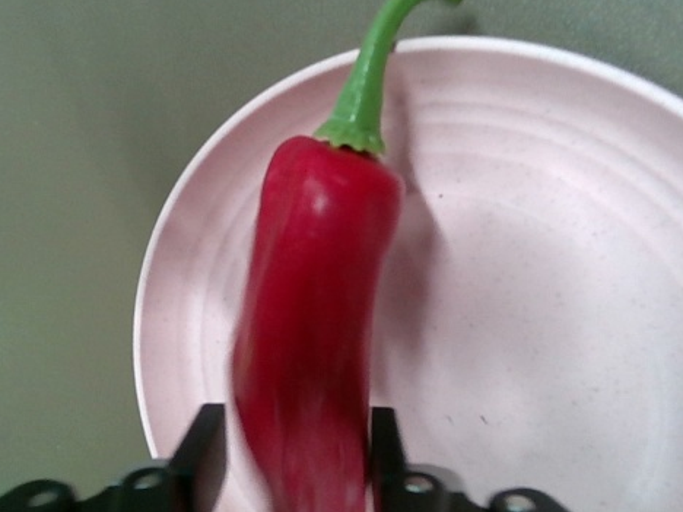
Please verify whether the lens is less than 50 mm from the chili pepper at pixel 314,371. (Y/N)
N
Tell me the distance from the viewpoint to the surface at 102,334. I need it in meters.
0.236
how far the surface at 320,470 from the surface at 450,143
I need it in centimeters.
9.0
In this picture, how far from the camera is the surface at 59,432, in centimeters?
25.9
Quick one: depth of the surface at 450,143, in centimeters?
15.4
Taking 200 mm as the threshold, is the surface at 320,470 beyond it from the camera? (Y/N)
N
